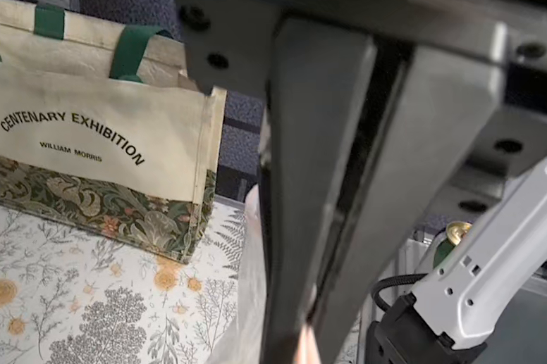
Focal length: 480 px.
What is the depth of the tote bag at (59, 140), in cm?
61.8
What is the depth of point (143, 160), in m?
0.580
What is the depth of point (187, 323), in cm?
58.2
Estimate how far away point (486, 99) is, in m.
0.094
